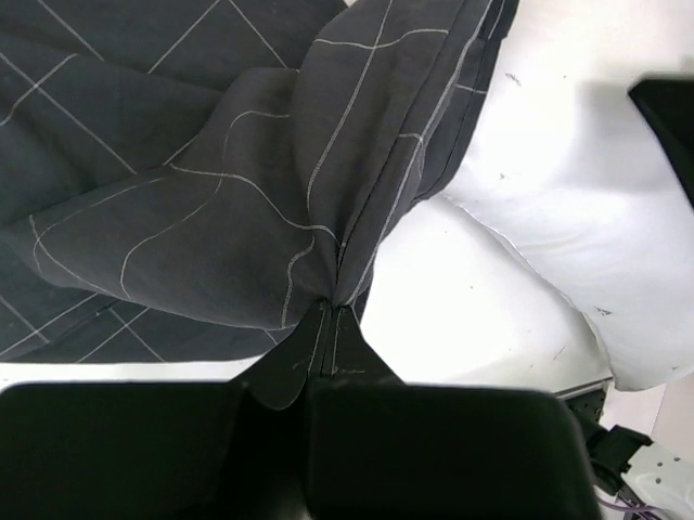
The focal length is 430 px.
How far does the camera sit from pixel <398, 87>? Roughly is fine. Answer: About 0.17 m from the camera.
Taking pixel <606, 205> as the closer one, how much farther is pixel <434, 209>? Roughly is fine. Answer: 0.14 m farther.
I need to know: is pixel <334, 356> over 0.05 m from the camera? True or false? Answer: True.
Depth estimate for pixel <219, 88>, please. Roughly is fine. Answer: Somewhere near 0.32 m.
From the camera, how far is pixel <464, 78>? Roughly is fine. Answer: About 0.25 m from the camera.
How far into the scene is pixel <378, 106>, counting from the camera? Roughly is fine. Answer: Its depth is about 0.18 m.
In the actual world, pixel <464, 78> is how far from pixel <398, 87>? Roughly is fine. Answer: Roughly 0.10 m in a straight line.
